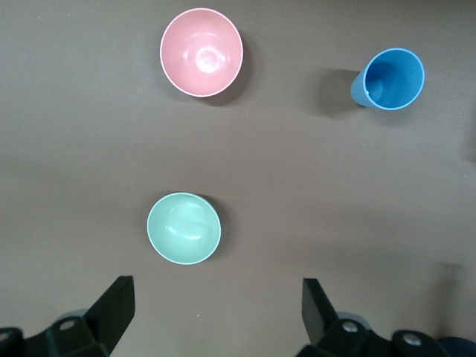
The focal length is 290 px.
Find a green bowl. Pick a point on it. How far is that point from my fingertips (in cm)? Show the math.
Where the fingertips would meet: at (220, 284), depth ≈ 16.4 cm
Green bowl: at (184, 227), depth ≈ 56.3 cm
Forward = object depth − fingertip depth = 56.3 − 16.4 = 39.9 cm
Right of the fingertips ≈ -9.8 cm
Down from the fingertips ≈ 3.3 cm
Distance = √(forward² + right² + down²) = √(39.9² + (-9.8)² + 3.3²) = 41.2 cm
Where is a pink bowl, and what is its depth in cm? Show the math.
Location: (201, 44)
Opposite edges: (160, 52), (242, 52)
Size in pixels = 242 − 160 = 82 px
Physical size ≈ 13.5 cm
Distance from the camera = focal length × physical size ÷ size in pixels = 290 × 13.5 ÷ 82 = 47.7 cm
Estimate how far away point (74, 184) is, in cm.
57.1
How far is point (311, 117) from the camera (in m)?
0.514
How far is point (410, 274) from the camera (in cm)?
54.8
